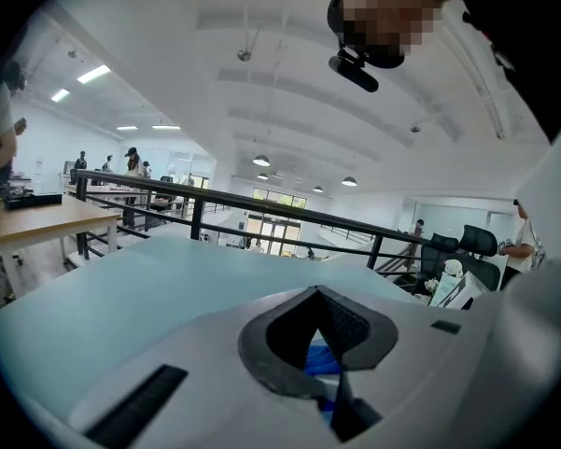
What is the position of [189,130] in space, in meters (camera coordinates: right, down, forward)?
(-2.069, -2.083, 2.410)

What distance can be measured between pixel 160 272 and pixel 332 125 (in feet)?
15.732

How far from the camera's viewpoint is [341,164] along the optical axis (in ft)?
17.573

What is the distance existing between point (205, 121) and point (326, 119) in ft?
10.923

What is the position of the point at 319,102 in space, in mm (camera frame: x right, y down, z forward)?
(960, -3034, 2663)

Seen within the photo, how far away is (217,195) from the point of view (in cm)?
82.9

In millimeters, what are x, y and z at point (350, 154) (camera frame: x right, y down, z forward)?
(2649, -2645, 4545)

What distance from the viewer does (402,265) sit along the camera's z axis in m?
2.951

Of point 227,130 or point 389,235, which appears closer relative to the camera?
point 389,235

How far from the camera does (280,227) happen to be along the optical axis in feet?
24.826

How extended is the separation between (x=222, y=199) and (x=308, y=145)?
507.4cm

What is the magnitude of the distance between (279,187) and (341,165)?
3.012 metres

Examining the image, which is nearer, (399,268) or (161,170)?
(399,268)

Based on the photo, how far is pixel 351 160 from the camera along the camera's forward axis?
4948mm

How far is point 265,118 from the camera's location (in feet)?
12.435

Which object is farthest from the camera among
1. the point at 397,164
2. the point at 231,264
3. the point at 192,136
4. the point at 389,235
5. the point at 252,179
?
the point at 252,179

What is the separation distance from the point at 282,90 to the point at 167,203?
3734 millimetres

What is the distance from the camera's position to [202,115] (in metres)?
2.598

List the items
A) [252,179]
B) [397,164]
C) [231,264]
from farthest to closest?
[252,179]
[397,164]
[231,264]

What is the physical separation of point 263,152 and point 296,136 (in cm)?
175.5

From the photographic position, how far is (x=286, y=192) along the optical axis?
260.04 inches

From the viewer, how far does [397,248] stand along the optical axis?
279.6 cm

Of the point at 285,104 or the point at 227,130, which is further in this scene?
the point at 227,130
